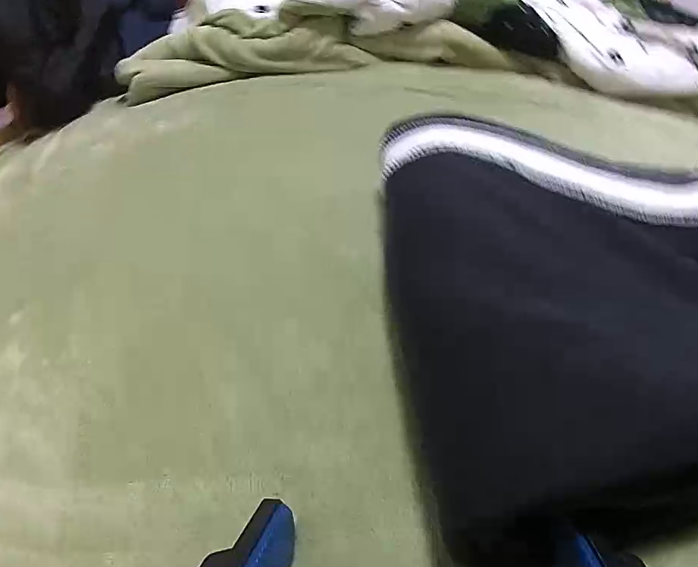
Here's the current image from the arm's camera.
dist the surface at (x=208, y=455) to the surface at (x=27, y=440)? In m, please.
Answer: Around 0.084m.
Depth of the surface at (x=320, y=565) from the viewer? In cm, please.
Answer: Around 10.3cm.
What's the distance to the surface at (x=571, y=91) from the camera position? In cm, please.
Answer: Around 64.3cm.
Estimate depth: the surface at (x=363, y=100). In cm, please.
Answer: Around 52.1cm.
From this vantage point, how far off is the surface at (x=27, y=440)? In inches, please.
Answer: Around 5.7in.
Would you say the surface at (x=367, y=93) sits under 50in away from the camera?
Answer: Yes.
